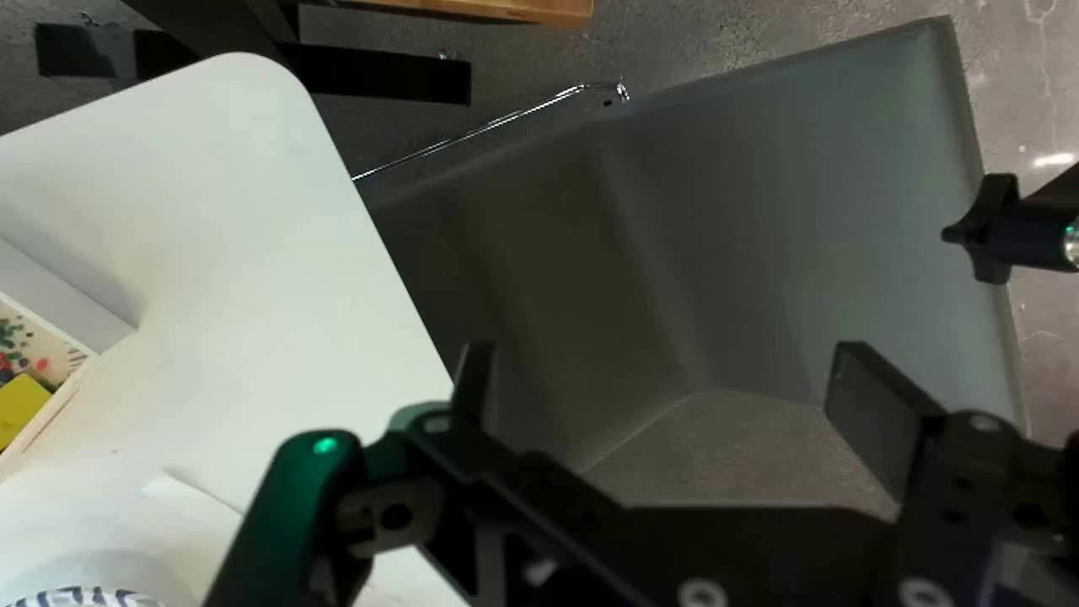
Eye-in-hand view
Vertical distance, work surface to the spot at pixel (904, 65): 0.029 meters.
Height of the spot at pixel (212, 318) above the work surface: 0.000 meters.
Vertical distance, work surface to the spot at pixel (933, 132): 0.040 meters.
